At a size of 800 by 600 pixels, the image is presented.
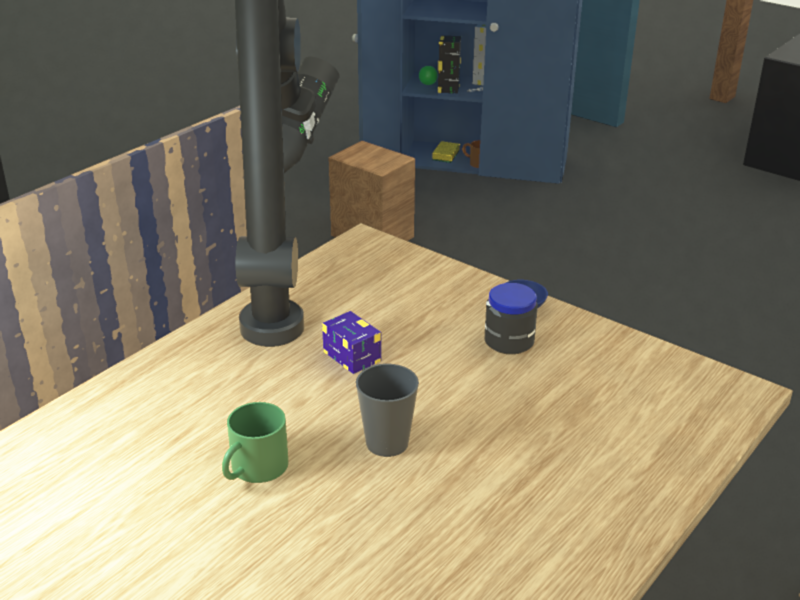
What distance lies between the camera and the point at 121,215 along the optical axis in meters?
2.022

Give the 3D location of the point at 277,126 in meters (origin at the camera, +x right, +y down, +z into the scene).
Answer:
(-0.188, -0.267, 1.608)

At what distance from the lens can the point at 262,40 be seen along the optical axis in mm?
1545

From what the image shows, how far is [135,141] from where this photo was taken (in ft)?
13.081

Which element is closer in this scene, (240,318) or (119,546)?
(119,546)

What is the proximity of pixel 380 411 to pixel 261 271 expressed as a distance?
35.8 cm

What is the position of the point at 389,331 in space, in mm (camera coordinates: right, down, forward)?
(-18, 54, 1787)

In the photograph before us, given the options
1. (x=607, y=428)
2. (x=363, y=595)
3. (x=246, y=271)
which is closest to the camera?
(x=363, y=595)

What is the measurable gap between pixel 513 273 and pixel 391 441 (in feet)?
5.722

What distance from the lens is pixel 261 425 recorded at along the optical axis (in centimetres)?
151.0

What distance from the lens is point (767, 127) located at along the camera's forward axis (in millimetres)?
3716

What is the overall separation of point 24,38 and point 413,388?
4.168m

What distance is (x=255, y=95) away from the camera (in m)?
1.576

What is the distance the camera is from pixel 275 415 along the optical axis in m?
1.491

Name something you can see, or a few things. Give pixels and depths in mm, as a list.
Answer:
- cup (387, 415): 1460 mm
- mug (256, 451): 1435 mm

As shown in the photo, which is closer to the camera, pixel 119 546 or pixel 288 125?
pixel 119 546

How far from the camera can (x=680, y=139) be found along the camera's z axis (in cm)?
403.3

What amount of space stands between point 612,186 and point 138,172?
6.856 feet
